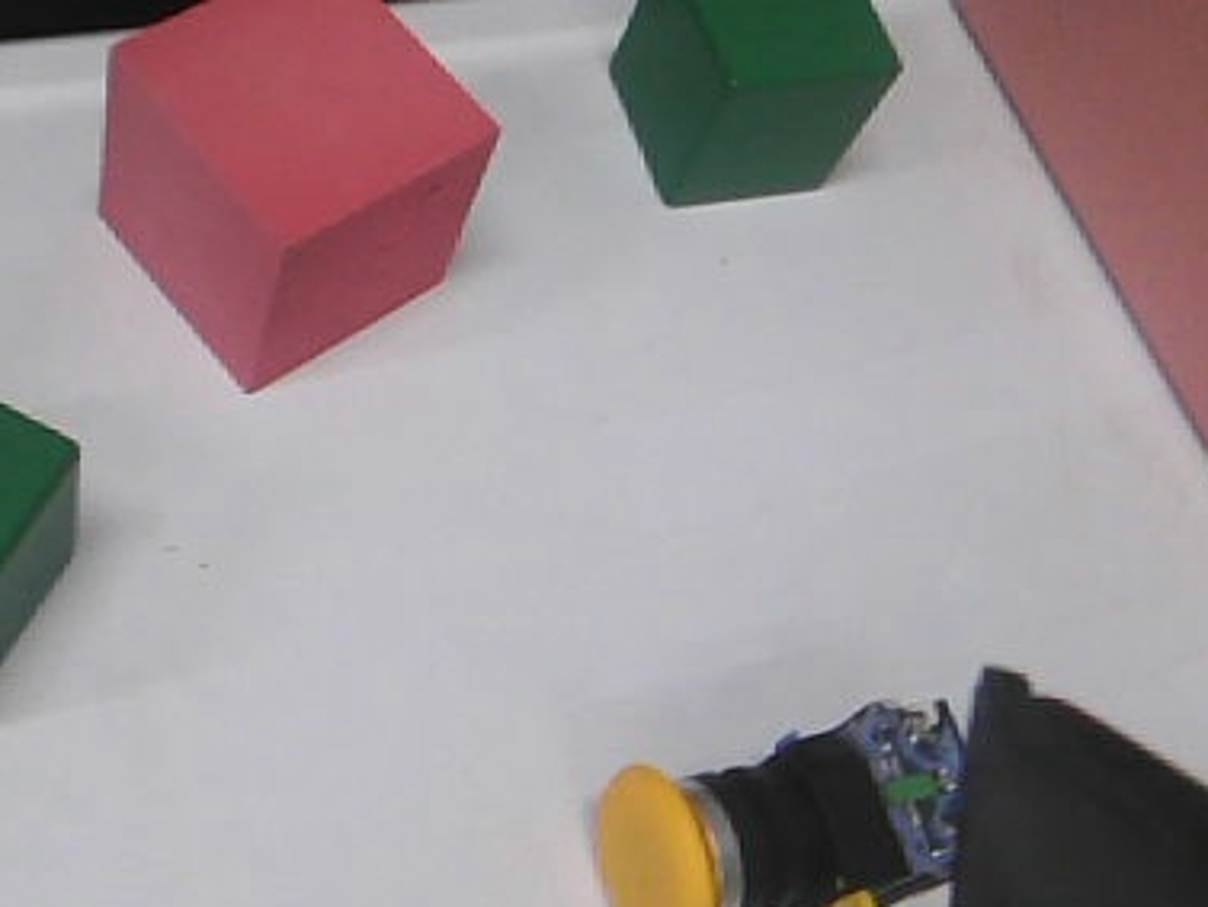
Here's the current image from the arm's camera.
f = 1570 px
| object width the pink cube at (296, 152) | 8.1 centimetres |
| the pink cube at (296, 152) z distance from camera | 32.2 centimetres |
